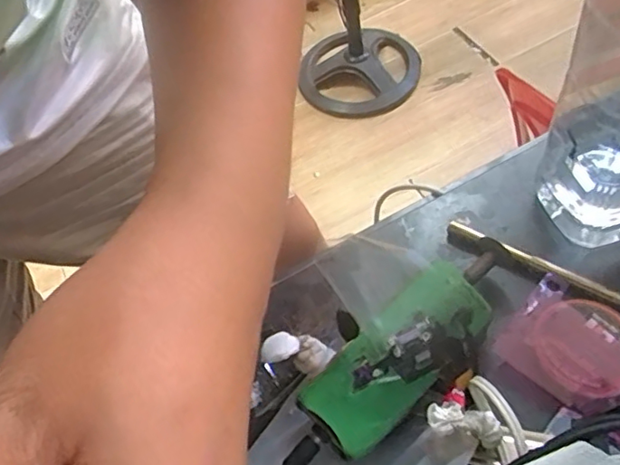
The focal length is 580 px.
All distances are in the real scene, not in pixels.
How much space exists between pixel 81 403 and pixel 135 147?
0.36 meters

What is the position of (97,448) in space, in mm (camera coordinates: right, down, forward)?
(-49, 50, 134)

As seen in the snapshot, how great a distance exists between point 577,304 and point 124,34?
1.228 feet

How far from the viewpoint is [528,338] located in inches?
11.21

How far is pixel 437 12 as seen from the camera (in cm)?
162.7

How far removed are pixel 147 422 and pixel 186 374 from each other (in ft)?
0.05

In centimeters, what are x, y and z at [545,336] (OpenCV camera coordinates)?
(11.5, 5.1, 28.0)

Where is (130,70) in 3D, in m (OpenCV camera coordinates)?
(-0.141, -0.128, 0.453)

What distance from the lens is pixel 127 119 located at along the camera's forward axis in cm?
46.2

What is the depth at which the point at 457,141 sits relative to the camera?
1.39 m

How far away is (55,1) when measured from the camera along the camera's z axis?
1.351ft

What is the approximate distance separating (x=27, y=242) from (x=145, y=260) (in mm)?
356

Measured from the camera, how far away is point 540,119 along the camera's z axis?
650 millimetres

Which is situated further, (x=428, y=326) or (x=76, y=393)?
(x=428, y=326)

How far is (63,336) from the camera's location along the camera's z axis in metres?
0.15

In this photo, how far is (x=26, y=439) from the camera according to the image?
135 millimetres

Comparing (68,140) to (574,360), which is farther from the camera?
(68,140)

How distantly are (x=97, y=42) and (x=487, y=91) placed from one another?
1.18 m

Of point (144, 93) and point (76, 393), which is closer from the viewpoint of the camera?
point (76, 393)

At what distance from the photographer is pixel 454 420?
0.25m

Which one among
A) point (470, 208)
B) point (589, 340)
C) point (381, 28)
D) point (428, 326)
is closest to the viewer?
point (428, 326)

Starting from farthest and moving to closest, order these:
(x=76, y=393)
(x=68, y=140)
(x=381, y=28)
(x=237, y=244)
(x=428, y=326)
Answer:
(x=381, y=28) → (x=68, y=140) → (x=428, y=326) → (x=237, y=244) → (x=76, y=393)

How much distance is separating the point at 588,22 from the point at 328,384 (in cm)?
18.7
